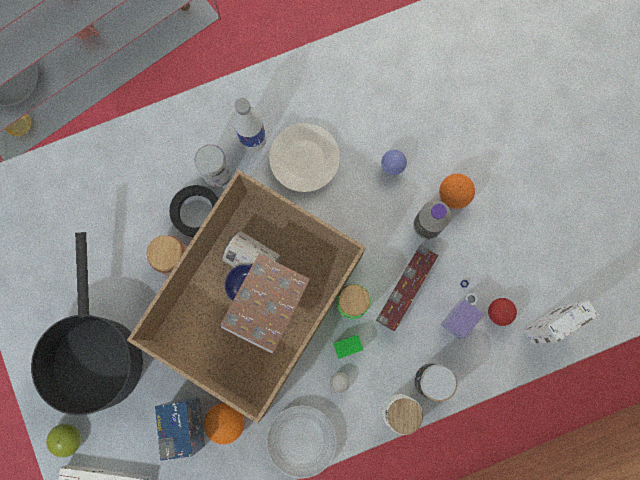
- How far is the jar at (x=402, y=414) to the block at (x=462, y=319)? No need to be exact.
- Roughly 0.2 m.
- From the camera, how far is the block at (x=462, y=319)? No need to be exact.
- Roughly 1.5 m.
- How far is the box at (x=561, y=322) to the spot at pixel (x=317, y=261)? No need to be exact.
- Roughly 0.5 m.
- Checking: how far is the jar at (x=402, y=414) from my camera right now? No need to be exact.
- Roughly 1.5 m.
- From this vantage point, how far off is the box at (x=561, y=322)? No need to be exact.
- Roughly 1.4 m.
- How much distance lies between the spot at pixel (x=574, y=304) and the spot at pixel (x=250, y=173), point to point? No need to be exact.
- Roughly 0.7 m.
